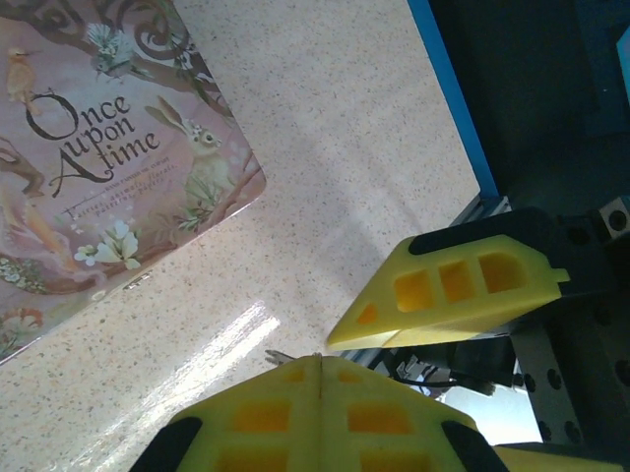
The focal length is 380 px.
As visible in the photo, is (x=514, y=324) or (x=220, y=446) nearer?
(x=220, y=446)

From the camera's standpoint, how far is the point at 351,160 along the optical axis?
1.557 feet

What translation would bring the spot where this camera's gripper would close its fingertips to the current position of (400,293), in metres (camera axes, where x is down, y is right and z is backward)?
(-0.017, 0.024, -0.020)

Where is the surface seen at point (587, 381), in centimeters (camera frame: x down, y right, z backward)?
(4.5, 8.3, -11.6)

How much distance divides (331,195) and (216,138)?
195 millimetres

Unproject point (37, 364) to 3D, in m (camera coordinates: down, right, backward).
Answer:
(0.098, -0.211, -0.289)

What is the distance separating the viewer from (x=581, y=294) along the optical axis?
0.095m

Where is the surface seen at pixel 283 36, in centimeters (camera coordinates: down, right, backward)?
(-22.0, -3.4, -42.1)

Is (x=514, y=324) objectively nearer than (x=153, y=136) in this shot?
Yes

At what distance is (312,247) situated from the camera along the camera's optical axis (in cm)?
43.8

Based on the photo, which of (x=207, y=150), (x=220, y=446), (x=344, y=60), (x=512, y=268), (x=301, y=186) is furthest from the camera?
(x=344, y=60)

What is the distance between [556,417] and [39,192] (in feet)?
0.903

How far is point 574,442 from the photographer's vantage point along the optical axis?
0.120m

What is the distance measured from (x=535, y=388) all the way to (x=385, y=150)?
40.5 cm

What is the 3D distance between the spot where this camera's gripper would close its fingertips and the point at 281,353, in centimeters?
33.4

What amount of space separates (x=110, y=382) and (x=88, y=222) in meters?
0.156

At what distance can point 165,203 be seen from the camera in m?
0.264

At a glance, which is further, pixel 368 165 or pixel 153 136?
pixel 368 165

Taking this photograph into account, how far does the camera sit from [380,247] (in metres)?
0.500

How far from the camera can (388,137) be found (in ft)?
1.680

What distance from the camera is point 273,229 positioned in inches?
16.11

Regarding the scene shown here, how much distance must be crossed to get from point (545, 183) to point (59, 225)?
0.659 meters

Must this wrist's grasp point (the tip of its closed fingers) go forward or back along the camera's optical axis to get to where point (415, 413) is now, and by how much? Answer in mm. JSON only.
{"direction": "back", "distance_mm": 28}

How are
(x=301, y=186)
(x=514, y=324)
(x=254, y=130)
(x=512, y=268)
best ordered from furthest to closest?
(x=301, y=186)
(x=254, y=130)
(x=514, y=324)
(x=512, y=268)

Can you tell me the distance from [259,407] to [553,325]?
0.107 meters

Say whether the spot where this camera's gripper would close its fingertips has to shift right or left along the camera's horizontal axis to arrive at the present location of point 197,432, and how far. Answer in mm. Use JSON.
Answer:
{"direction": "left", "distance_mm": 20}

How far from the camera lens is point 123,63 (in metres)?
0.250
